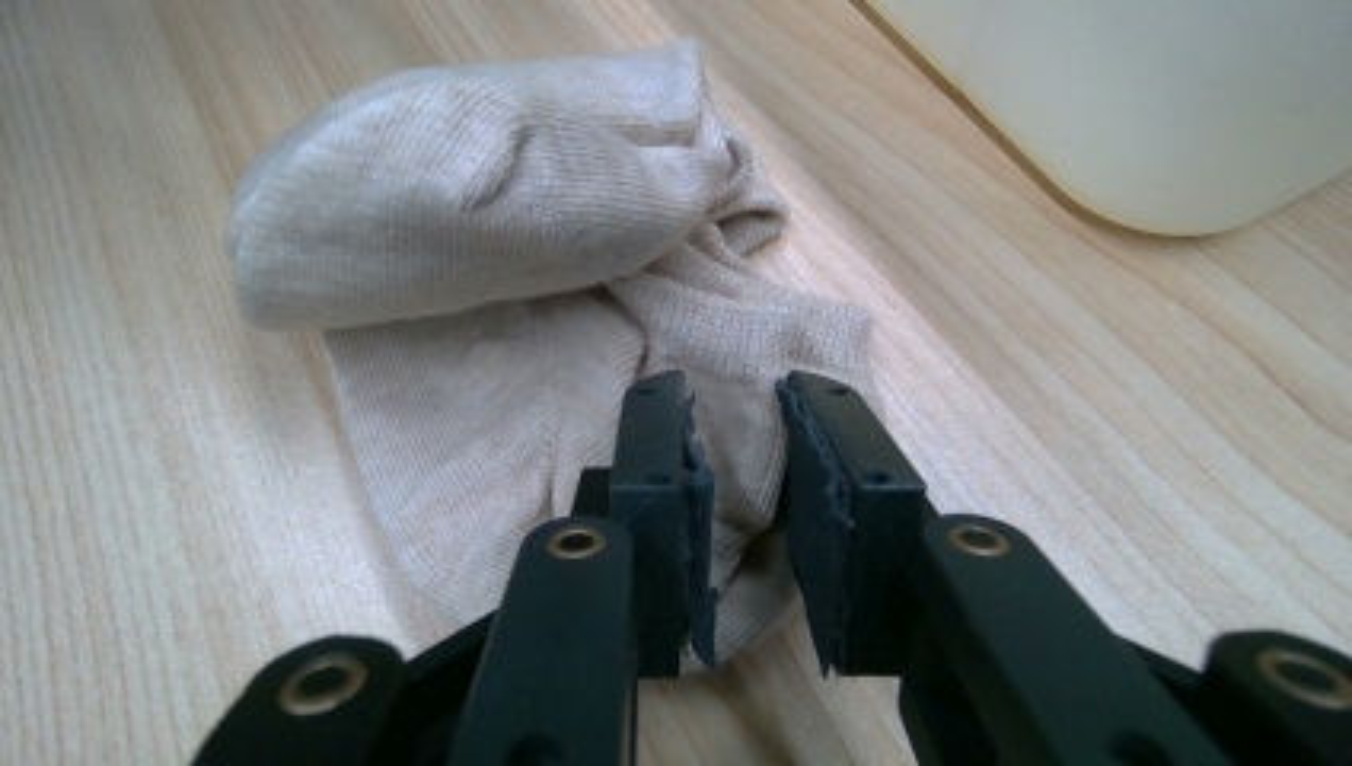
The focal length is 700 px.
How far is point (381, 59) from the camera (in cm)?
16.3
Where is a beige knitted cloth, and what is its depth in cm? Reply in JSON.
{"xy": [505, 218], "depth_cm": 8.4}
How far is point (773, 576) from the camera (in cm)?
9.3
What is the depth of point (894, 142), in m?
0.149
